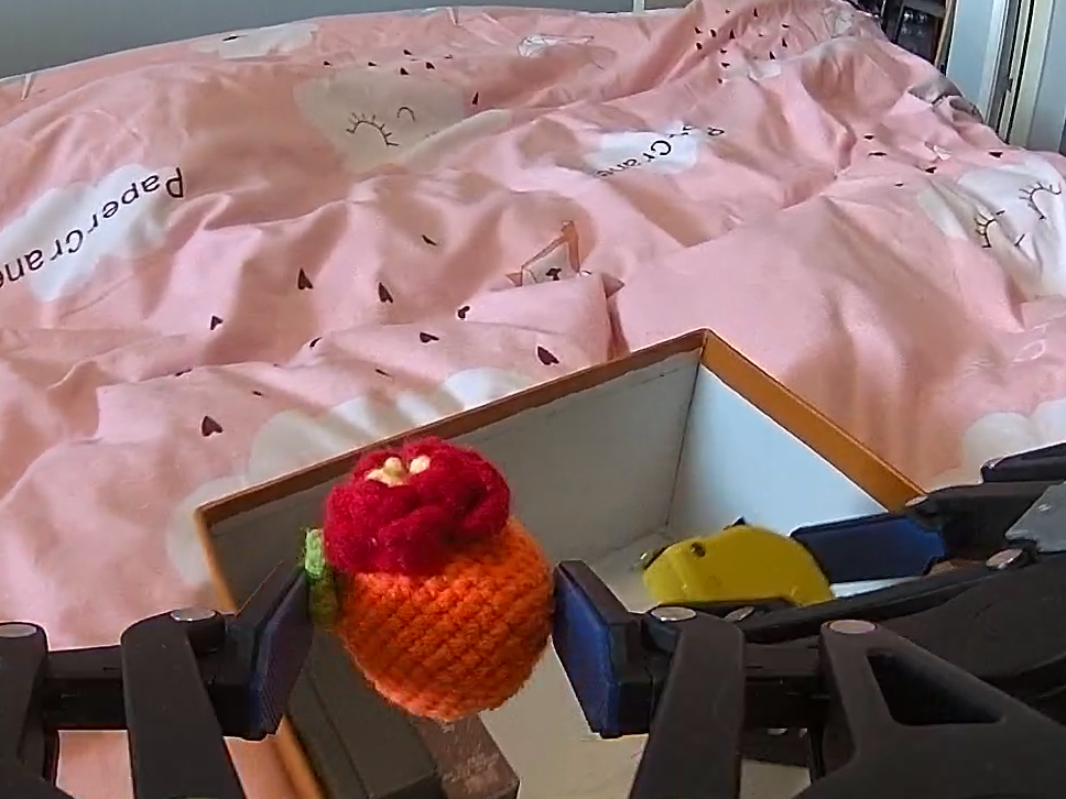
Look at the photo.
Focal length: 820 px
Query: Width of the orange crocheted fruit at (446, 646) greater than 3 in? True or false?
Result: False.
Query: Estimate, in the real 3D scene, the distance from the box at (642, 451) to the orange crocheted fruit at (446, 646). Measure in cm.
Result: ~23.6 cm.
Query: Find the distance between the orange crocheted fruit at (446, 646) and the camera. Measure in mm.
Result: ~129 mm.
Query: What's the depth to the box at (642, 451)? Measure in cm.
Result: ~34.8 cm.
